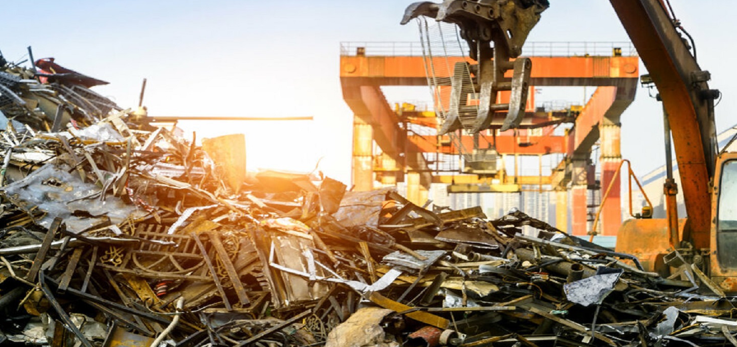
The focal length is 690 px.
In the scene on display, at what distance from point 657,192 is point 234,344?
147 feet

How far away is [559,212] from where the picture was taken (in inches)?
1161

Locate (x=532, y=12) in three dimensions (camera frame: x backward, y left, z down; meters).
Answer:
(-5.20, -1.25, -1.22)

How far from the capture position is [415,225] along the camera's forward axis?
7.72m

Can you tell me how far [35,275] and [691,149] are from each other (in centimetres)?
674

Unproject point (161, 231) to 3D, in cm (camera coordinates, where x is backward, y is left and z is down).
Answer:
(-715, 211, 59)

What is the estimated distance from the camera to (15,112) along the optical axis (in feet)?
39.8

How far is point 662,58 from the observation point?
23.2 feet

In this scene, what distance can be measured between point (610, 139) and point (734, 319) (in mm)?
17217

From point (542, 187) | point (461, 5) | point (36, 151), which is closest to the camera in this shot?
point (461, 5)

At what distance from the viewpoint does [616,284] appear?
6.30 metres

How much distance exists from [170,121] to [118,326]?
8850 mm

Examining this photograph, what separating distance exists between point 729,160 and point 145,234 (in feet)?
19.8

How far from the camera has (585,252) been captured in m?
7.47

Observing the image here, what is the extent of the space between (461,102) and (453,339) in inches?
71.3

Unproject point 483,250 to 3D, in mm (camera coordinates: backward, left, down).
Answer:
(-7282, -1217, 815)

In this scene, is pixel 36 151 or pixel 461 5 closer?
pixel 461 5

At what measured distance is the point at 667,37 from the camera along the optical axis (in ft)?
23.2

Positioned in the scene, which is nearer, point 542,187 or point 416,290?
point 416,290

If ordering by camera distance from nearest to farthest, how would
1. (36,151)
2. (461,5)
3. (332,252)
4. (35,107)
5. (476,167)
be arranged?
1. (461,5)
2. (332,252)
3. (36,151)
4. (35,107)
5. (476,167)

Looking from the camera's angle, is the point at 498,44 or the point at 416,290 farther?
the point at 416,290

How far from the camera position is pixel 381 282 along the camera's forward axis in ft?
20.1

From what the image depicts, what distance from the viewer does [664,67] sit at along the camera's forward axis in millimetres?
7165
